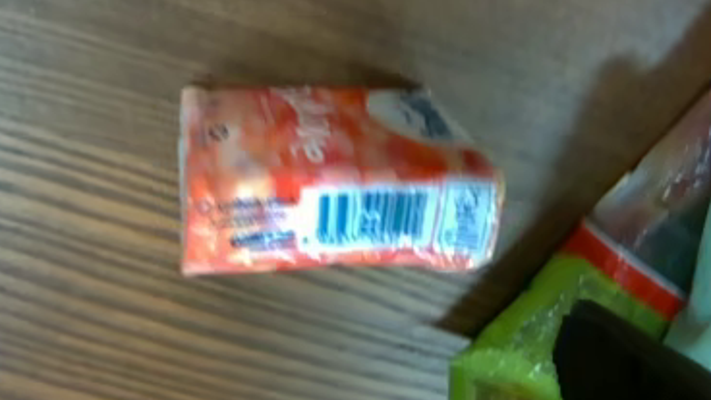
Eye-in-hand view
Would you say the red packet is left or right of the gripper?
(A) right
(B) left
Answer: A
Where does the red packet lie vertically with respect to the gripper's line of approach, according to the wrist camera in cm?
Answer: Up by 0.2 centimeters
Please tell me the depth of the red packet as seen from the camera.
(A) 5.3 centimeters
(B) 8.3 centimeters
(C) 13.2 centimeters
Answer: C
